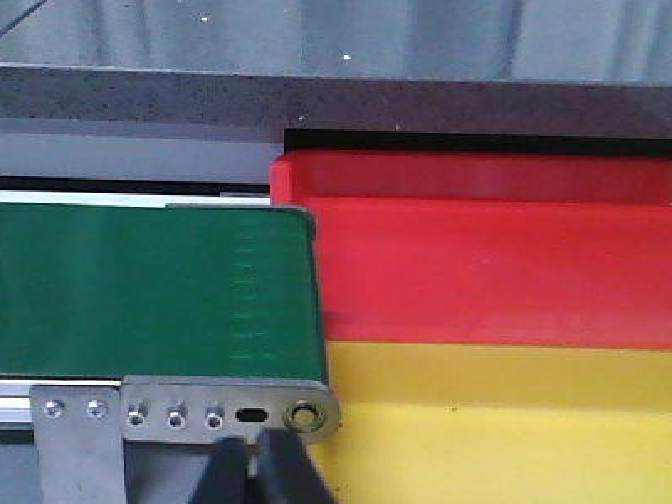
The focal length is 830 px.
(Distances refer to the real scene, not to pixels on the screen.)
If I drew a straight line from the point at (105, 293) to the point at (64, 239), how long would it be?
Straight line: 0.057 meters.
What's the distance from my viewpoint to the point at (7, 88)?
0.558 meters or so.
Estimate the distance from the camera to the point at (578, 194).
Close to 0.624 meters.
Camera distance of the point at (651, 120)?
I'd say 0.597 meters.
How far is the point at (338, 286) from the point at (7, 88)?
It's about 0.271 meters.
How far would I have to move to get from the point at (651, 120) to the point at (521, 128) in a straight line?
About 0.086 meters.
